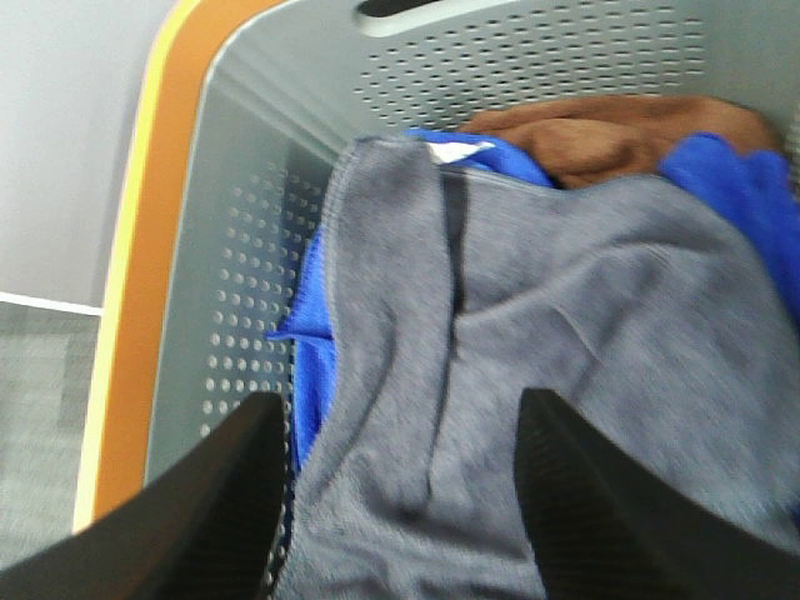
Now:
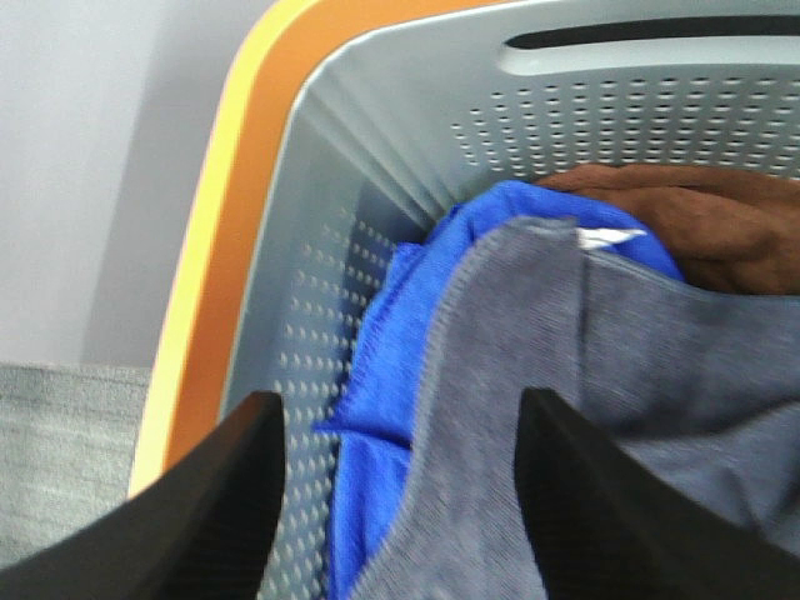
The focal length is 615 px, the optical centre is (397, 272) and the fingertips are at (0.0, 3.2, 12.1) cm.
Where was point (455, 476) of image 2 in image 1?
[363, 351]
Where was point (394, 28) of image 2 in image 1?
[269, 12]
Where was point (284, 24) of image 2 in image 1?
[180, 21]
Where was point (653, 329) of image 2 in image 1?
[520, 225]
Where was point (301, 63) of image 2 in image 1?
[204, 48]
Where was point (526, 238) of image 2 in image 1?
[379, 151]
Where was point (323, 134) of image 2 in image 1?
[240, 104]
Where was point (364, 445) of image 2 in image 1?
[311, 349]
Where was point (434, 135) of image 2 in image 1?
[343, 101]
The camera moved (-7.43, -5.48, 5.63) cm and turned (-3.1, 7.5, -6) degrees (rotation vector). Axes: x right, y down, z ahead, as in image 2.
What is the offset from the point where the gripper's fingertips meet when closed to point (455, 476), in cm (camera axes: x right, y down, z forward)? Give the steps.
Match in image 1: (363, 351)
Lens distortion: small
With the camera's turn undone = (363, 351) rotated by (3.1, -7.5, 6) degrees = (275, 310)
Shift in x = 275 − 455 = -180 px
Pixels from centre = 275 − 397 = -122 px
Depth = (focal length × move right − pixels from centre × move ahead) ÷ shift = (615 × (-7.43) − (-122) × 5.63) ÷ (-180) = (-4569.45 − (-686.86)) ÷ (-180) = -3882.59 ÷ (-180) = 21.6 cm
Right of the camera = (x − centre x) × depth ÷ focal length = (455 − 397) × 21.6 ÷ 615 = 2.0 cm
Down from the camera = (y − centre y) × depth ÷ focal length = (476 − 272) × 21.6 ÷ 615 = 7.2 cm
Offset = (right, down, depth) − fingertips = (2.0, 7.2, 21.6) − (0.0, 3.2, 12.1) = (2.0, 4.0, 9.5) cm
Would closing now pinch that exact spot? no
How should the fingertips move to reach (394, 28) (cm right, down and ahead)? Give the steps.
Match in image 1: (269, 12)
Lens distortion: small
With the camera's turn undone = (269, 12) rotated by (3.1, -7.5, 6) degrees = (210, -55)
Shift in x = 210 − 394 = -184 px
Pixels from centre = 210 − 397 = -187 px
Depth = (focal length × move right − pixels from centre × move ahead) ÷ shift = (615 × (-7.43) − (-187) × 5.63) ÷ (-184) = (-4569.45 − (-1052.81)) ÷ (-184) = -3516.64 ÷ (-184) = 19.1 cm
Right of the camera = (x − centre x) × depth ÷ focal length = (394 − 397) × 19.1 ÷ 615 = -0.1 cm
Down from the camera = (y − centre y) × depth ÷ focal length = (28 − 272) × 19.1 ÷ 615 = -7.6 cm
Offset = (right, down, depth) − fingertips = (-0.1, -7.6, 19.1) − (0.0, 3.2, 12.1) = (-0.1, -10.8, 7.0) cm
Would closing now pinch that exact spot? no
